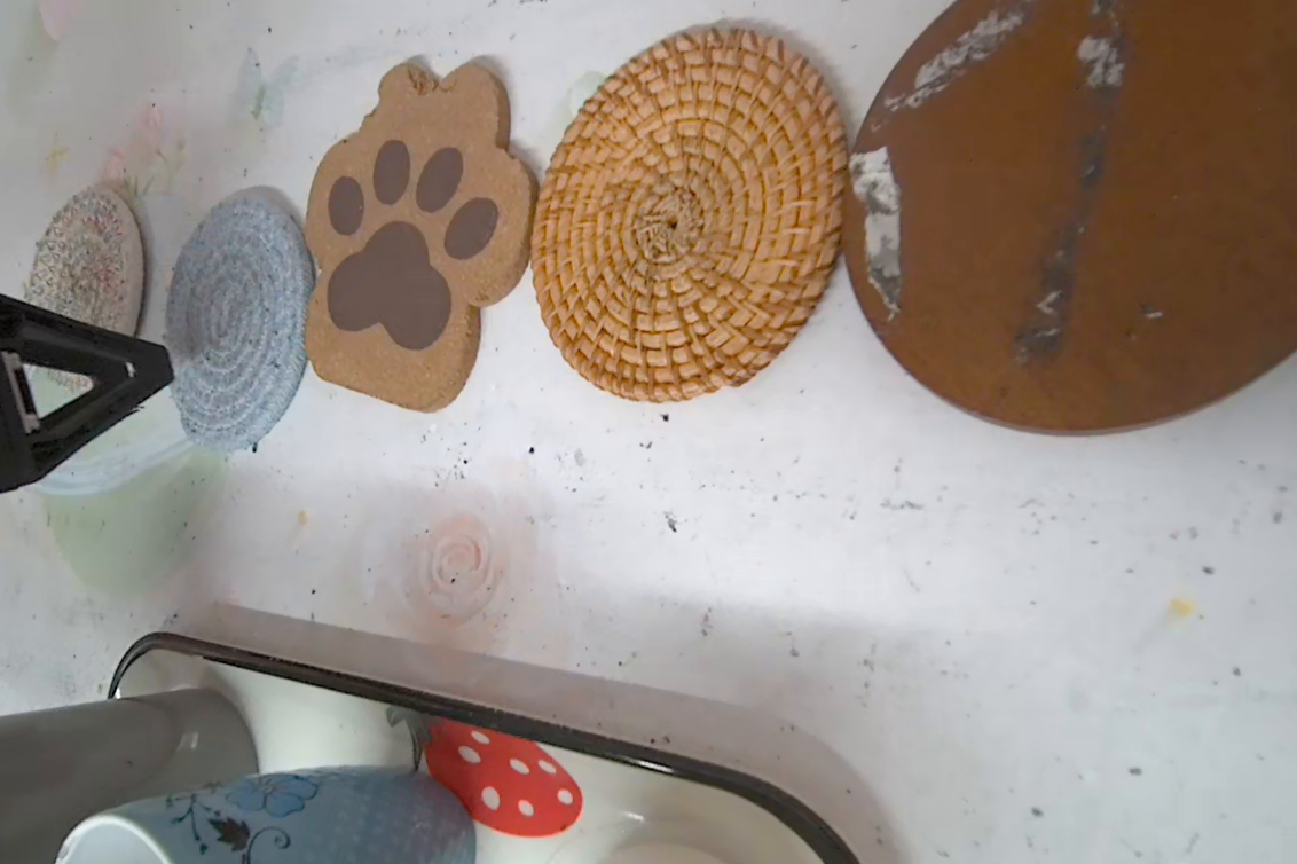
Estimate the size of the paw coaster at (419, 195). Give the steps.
True size ≈ 12.1 cm
Edges: (402, 405), (430, 73)
Size in pixels = √((430 - 402)² + (405 - 73)²) = 333 px
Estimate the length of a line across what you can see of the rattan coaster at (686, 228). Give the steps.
True size ≈ 10.7 cm
Edges: (671, 400), (704, 30)
Size in pixels = √((704 - 671)² + (400 - 30)²) = 371 px
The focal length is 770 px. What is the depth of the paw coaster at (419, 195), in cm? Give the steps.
Depth = focal length × true size / size in pixels = 770 × 12.1 / 333 = 28.0 cm
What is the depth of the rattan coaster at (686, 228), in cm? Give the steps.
Depth = focal length × true size / size in pixels = 770 × 10.7 / 371 = 22.2 cm
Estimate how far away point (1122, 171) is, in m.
0.173
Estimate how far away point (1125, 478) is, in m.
0.179
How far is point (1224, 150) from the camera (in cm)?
16.4
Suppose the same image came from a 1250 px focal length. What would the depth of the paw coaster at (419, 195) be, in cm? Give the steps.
Depth = focal length × true size / size in pixels = 1250 × 12.1 / 333 = 45.4 cm
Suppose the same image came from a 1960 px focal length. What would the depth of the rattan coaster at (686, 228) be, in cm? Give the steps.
Depth = focal length × true size / size in pixels = 1960 × 10.7 / 371 = 56.5 cm
